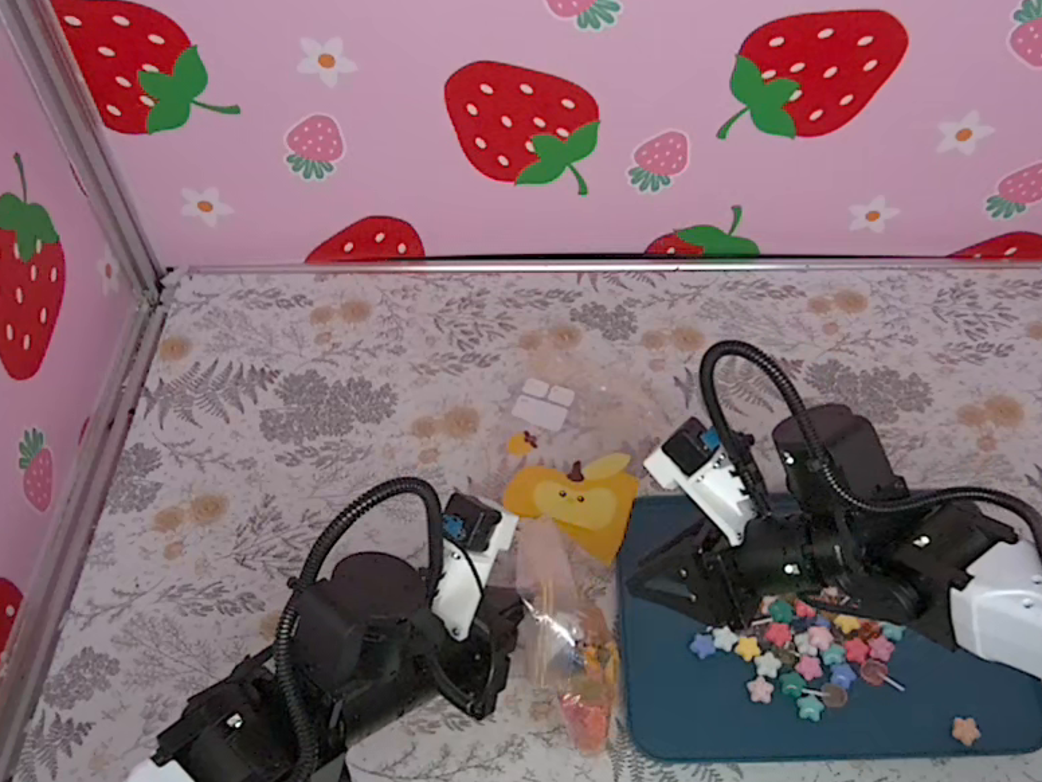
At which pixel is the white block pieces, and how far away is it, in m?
(539, 402), 1.069 m
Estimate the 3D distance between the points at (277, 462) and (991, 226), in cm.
91.7
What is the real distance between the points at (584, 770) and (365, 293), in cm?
63.8
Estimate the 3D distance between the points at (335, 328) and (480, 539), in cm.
60.2
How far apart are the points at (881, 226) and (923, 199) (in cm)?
6.0
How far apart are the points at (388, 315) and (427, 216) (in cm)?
14.0
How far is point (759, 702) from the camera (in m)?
0.885
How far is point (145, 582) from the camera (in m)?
0.974
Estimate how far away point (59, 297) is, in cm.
108.0
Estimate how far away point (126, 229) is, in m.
1.188
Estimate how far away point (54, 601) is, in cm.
99.3
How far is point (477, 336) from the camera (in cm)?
118.3
